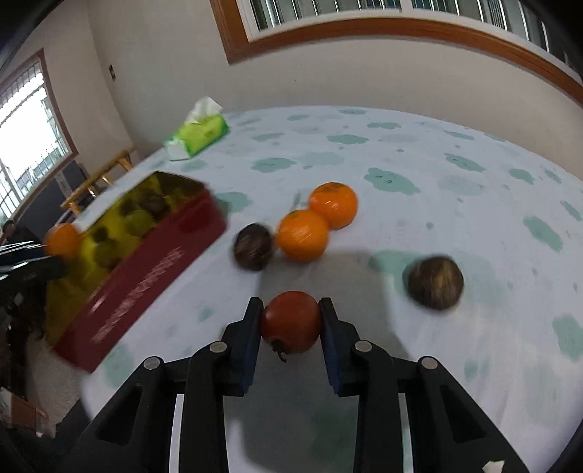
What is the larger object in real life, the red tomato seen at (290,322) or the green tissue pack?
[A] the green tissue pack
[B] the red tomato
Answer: A
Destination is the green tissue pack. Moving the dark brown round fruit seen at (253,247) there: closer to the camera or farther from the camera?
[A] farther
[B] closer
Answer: A
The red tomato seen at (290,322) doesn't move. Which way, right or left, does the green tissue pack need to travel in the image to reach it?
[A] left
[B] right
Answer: B
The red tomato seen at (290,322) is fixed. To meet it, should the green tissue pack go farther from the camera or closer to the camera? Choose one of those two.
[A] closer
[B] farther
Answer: A
